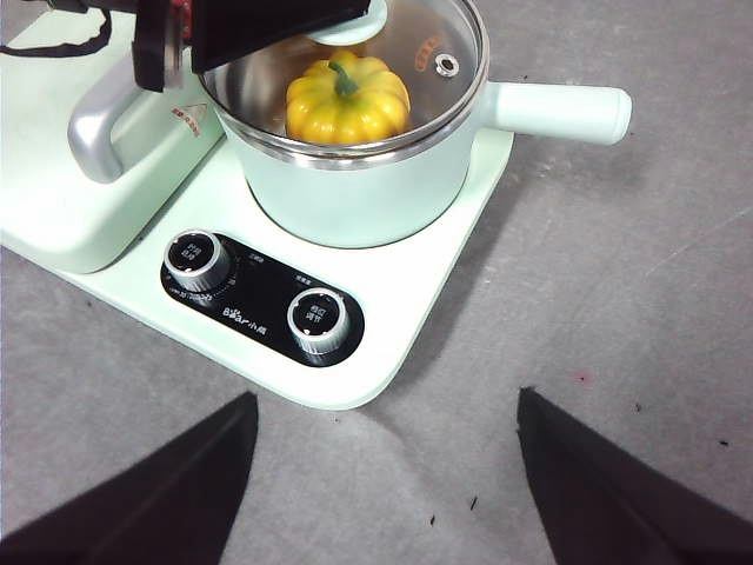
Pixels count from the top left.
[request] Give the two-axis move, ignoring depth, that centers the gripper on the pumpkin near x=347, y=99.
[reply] Left 0.9 in, up 2.3 in
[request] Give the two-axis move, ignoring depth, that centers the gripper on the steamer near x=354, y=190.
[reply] Left 0.7 in, up 0.6 in
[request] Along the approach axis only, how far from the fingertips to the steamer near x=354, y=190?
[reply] 6.8 in
